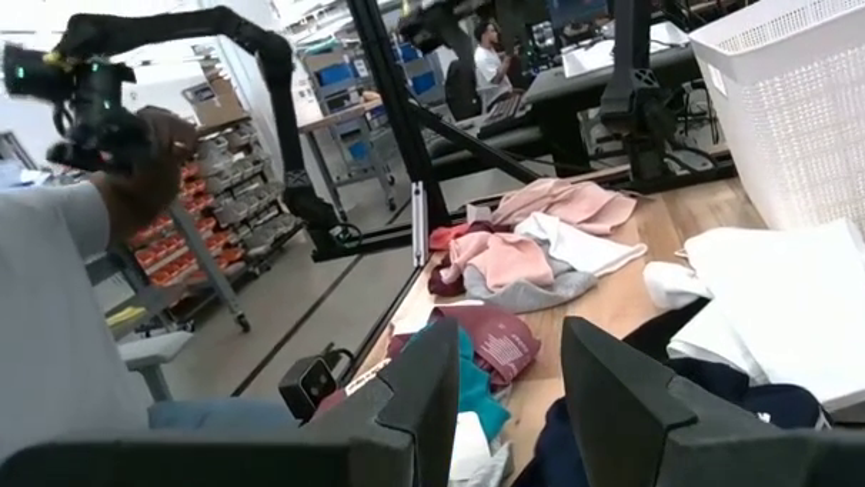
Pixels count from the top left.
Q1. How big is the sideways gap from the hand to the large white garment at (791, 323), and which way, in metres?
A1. Right: 0.203 m.

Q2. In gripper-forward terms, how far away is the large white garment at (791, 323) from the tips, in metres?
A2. Roughly 0.169 m.

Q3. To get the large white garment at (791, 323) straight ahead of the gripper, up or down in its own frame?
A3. Down.

